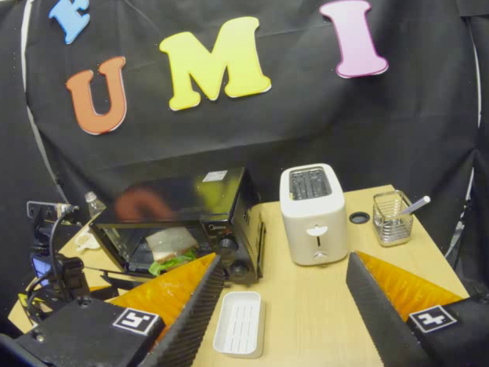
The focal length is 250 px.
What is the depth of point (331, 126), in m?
0.759
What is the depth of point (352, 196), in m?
0.691
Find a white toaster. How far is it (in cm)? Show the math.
Location: (312, 196)
Edge pixels: (283, 219), (345, 209)
Size in pixels = √((345 − 283)² + (219 − 209)²) = 63 px
Actual size ≈ 11.0 cm
Distance = focal length × actual size / size in pixels = 250 × 11.0 / 63 = 43.7 cm
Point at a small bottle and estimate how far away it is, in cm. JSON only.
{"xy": [95, 206], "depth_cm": 52.5}
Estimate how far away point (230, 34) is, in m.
0.699
